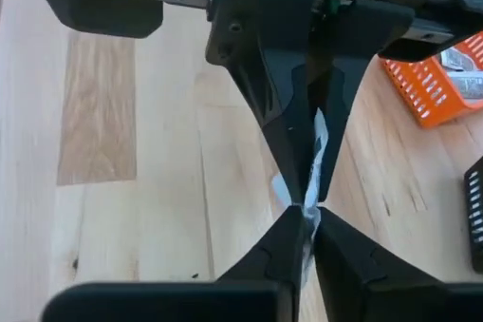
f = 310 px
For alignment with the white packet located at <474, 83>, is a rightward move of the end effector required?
yep
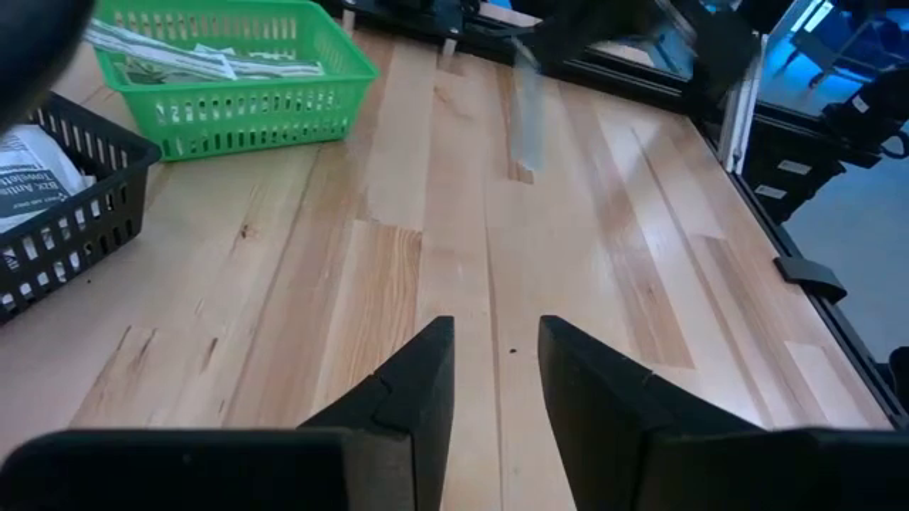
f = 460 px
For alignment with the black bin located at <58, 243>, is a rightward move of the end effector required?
nope
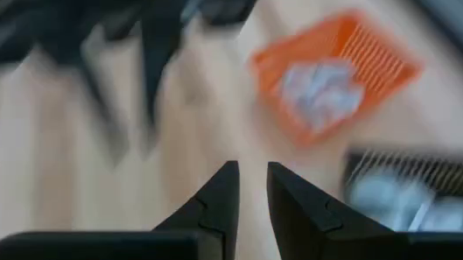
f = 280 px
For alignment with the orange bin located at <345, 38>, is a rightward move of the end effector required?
yep
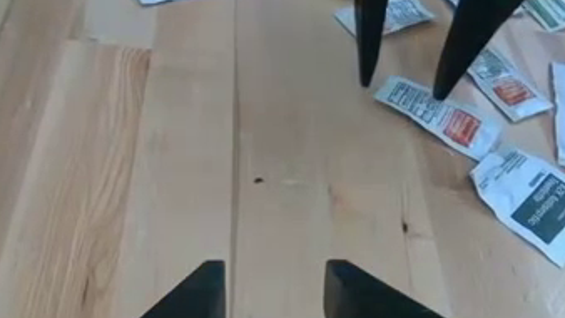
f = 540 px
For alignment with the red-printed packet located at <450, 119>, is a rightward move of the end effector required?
yep
